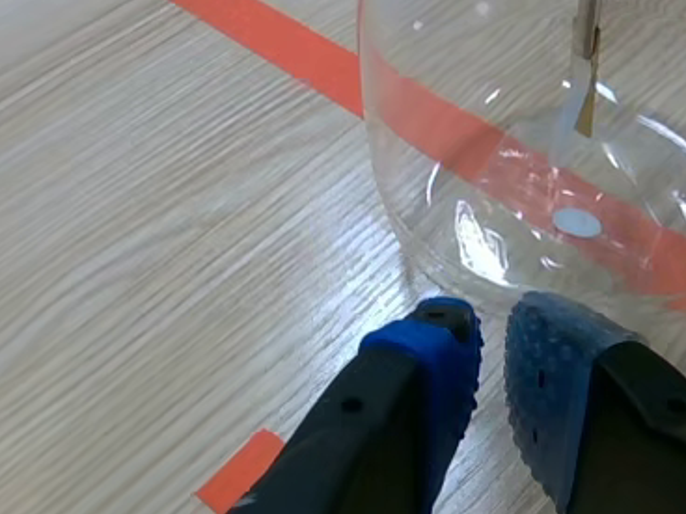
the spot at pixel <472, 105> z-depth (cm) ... 21
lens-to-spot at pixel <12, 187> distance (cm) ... 23
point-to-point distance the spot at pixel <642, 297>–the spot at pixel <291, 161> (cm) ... 10
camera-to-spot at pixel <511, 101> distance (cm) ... 21
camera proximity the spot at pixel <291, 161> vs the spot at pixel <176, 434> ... spot at pixel <176, 434>
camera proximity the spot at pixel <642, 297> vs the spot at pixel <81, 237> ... spot at pixel <642, 297>
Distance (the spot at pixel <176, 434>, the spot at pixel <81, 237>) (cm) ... 7
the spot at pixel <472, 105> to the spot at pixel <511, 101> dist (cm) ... 1
